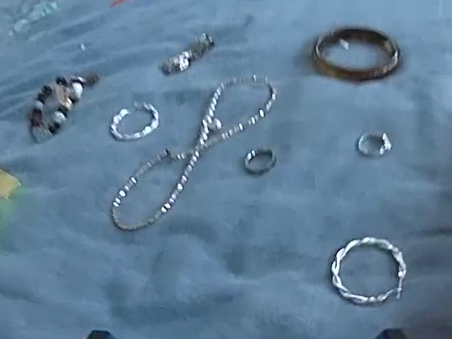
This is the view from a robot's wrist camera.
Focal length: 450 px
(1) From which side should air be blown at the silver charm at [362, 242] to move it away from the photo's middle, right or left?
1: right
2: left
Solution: 2
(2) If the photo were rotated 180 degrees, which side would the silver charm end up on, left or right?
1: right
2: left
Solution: 2
